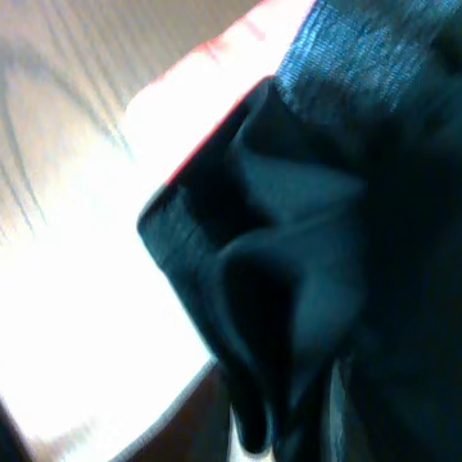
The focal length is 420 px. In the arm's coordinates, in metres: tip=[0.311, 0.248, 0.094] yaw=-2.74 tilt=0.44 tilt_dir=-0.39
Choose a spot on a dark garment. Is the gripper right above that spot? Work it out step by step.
Dark garment: pixel (438, 244)
Spot straight below the gripper: (352, 282)
Error right in the picture: about 0.035 m
Error up in the picture: about 0.020 m
Picture right, in the arm's axes = (cos(yaw), sin(yaw)) = (cos(-2.74), sin(-2.74)) = (-0.920, -0.391)
Picture up, in the arm's axes = (-sin(yaw), cos(yaw)) = (0.391, -0.920)
Move = error right * picture right + error up * picture up = 0.035 * (-0.920, -0.391) + 0.020 * (0.391, -0.920) = (-0.024, -0.032) m
New position = tip + move = (0.311, 0.248) + (-0.024, -0.032) = (0.287, 0.216) m
Distance to move = sqrt((-0.024)^2 + (-0.032)^2) = 0.040 m
Lined up (within 0.02 m)? 0.040 >= 0.02, so no
